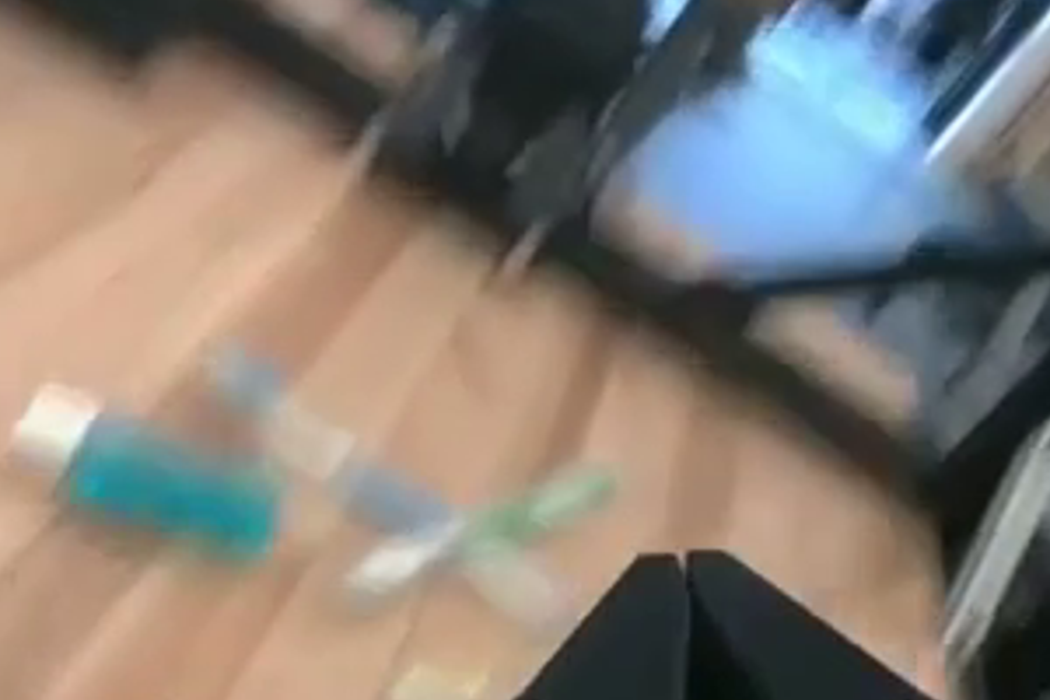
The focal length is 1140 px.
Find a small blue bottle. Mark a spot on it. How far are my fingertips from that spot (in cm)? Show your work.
Where the fingertips would meet: at (693, 586), depth ≈ 11.0 cm
Small blue bottle: at (134, 477), depth ≈ 37.9 cm
Forward = object depth - fingertip depth = 37.9 - 11.0 = 26.9 cm
Right of the fingertips ≈ -16.2 cm
Down from the fingertips ≈ 1.1 cm
Straight-line distance = √(forward² + right² + down²) = √(26.9² + (-16.2)² + 1.1²) = 31.4 cm
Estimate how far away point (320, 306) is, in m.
0.54
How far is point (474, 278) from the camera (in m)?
0.63
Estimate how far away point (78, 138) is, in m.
0.52
